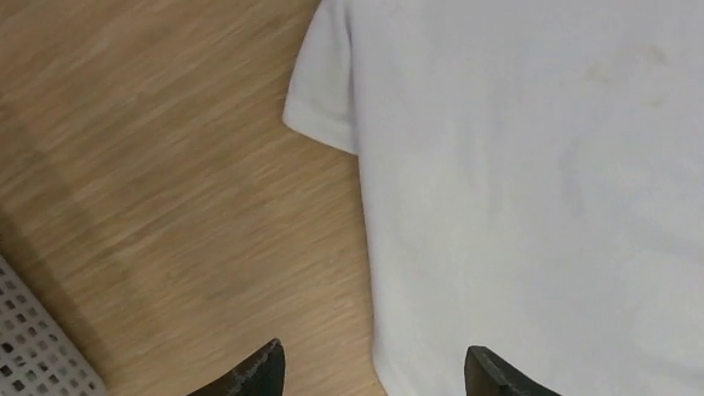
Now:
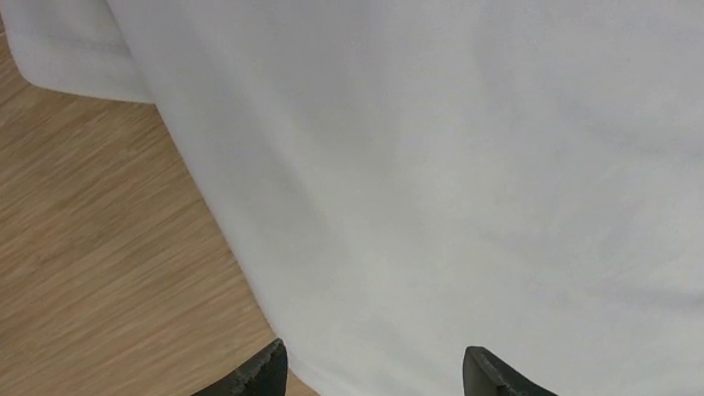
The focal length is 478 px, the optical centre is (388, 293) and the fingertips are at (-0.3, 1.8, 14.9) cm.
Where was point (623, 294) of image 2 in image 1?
[635, 359]
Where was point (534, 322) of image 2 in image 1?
[564, 370]
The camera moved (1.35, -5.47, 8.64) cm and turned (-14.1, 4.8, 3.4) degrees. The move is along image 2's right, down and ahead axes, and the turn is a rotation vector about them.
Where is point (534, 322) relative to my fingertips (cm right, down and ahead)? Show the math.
Match in image 1: (564, 370)
Lens distortion: small
Without the rotation = (564, 370) rotated by (14.1, -4.8, -3.4) degrees = (519, 242)
Parallax in y = 242 − 322 = -80 px
Pixels from centre = 242 − 293 = -51 px
Depth = (focal length × move down − pixels from centre × move ahead) ÷ parallax = (478 × (-5.47) − (-51) × 8.64) ÷ (-80) = (-2614.66 − (-440.64)) ÷ (-80) = -2174.02 ÷ (-80) = 27.2 cm
Right of the camera = (x − centre x) × depth ÷ focal length = (534 − 388) × 27.2 ÷ 478 = 8.3 cm
Down from the camera = (y − centre y) × depth ÷ focal length = (322 − 293) × 27.2 ÷ 478 = 1.7 cm
From the fingertips = (right, down, depth) − fingertips = (8.3, 1.7, 27.2) − (-0.3, 1.8, 14.9) = (8.6, -0.1, 12.3) cm
Would closing now pinch that exact spot? no
